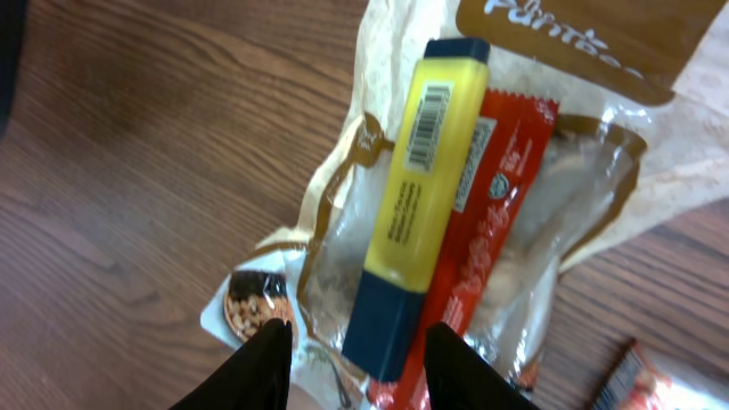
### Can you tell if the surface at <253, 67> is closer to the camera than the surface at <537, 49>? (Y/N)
N

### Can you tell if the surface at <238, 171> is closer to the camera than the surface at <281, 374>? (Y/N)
N

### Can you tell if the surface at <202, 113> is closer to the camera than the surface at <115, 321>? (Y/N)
Y

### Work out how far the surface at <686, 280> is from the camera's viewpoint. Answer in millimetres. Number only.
134

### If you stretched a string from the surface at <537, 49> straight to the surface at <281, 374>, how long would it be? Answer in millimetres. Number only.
117

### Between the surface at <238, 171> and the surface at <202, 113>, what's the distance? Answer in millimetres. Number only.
42

